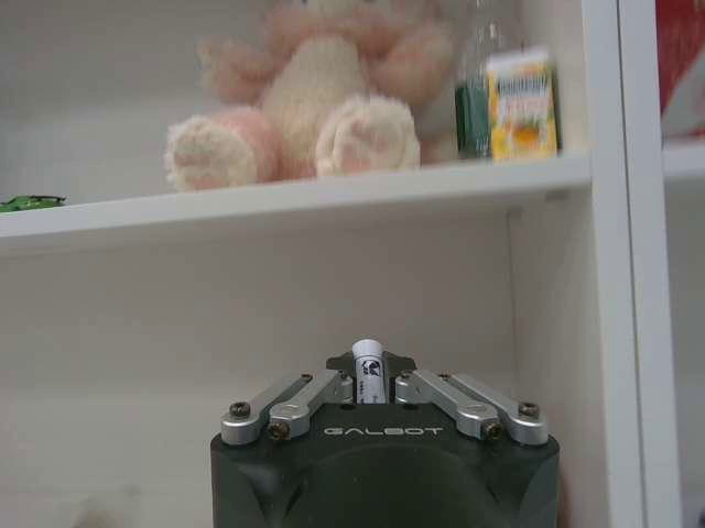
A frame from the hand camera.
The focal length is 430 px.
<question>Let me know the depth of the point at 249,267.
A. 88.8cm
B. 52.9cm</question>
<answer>B.</answer>
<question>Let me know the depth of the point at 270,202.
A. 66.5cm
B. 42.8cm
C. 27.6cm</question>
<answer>C.</answer>
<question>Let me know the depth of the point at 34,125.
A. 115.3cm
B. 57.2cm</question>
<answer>B.</answer>
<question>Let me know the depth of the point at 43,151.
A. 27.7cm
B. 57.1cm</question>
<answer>B.</answer>
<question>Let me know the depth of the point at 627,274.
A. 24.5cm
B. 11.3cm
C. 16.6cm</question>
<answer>A.</answer>
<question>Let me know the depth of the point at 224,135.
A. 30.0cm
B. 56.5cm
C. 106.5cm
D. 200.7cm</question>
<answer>A.</answer>
